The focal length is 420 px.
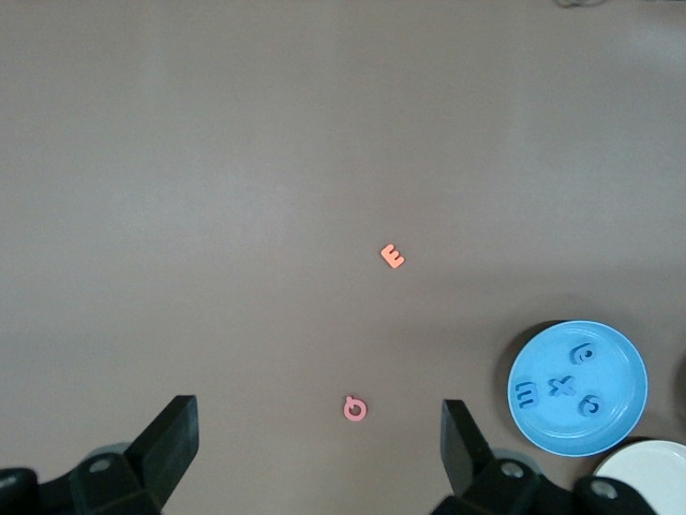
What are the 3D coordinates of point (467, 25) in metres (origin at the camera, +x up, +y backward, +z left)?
(0.334, -0.581, -0.171)

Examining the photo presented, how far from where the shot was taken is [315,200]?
1.961ft

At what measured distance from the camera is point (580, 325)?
1.926 feet

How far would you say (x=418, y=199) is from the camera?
1.956 feet

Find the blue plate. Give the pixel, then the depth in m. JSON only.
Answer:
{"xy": [619, 421], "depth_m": 0.598}

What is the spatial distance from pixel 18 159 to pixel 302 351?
498mm

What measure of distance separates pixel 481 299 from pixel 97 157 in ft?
1.955

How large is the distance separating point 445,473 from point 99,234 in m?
0.625

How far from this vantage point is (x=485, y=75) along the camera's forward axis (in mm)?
585

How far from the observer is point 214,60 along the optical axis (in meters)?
0.587

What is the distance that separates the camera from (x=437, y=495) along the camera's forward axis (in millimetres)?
624

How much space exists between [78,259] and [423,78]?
565 millimetres

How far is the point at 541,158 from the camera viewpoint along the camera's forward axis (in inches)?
23.27

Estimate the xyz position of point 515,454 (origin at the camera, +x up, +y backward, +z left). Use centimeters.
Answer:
(-28.8, -61.9, -25.3)

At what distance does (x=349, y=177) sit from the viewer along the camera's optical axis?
0.595 meters

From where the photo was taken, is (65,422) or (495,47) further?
(65,422)
